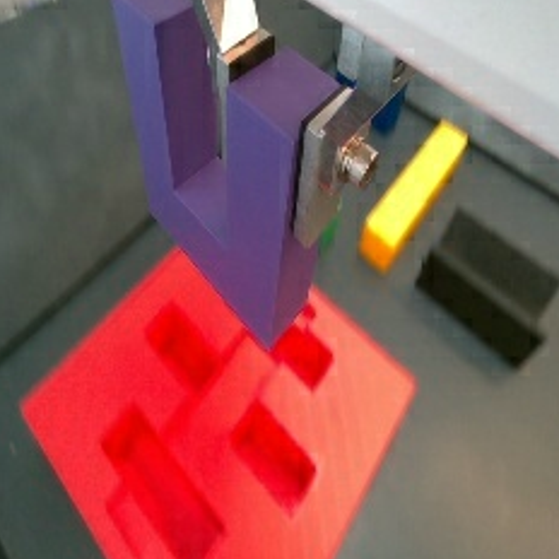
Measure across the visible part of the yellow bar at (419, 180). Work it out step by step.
Actual size: about 20.0 cm
Opposite edges: (367, 259), (454, 129)
Size in pixels = sqrt((454 - 367)^2 + (259 - 129)^2) = 156 px
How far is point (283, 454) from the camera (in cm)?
32.4
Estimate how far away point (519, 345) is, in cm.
37.0
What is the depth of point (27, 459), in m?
0.33
